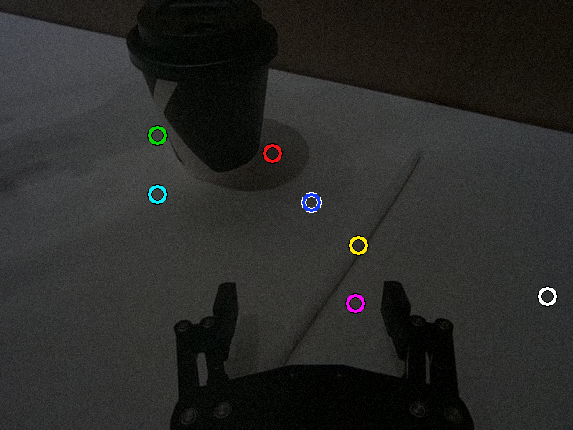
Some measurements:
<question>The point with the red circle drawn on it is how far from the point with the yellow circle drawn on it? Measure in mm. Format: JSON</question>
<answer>{"answer_mm": 109}</answer>
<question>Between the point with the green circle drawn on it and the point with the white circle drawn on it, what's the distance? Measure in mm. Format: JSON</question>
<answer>{"answer_mm": 310}</answer>
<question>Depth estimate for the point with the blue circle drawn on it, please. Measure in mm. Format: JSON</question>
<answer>{"answer_mm": 259}</answer>
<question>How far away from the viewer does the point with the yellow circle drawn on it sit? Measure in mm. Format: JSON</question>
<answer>{"answer_mm": 237}</answer>
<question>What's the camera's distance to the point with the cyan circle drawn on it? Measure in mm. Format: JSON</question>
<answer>{"answer_mm": 256}</answer>
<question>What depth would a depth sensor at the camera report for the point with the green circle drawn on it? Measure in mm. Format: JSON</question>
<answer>{"answer_mm": 299}</answer>
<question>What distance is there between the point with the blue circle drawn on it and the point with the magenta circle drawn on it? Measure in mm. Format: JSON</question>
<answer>{"answer_mm": 83}</answer>
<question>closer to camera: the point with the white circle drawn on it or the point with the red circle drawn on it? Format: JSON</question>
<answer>{"answer": "point with the white circle drawn on it"}</answer>
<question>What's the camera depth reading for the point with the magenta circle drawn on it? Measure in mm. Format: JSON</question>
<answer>{"answer_mm": 209}</answer>
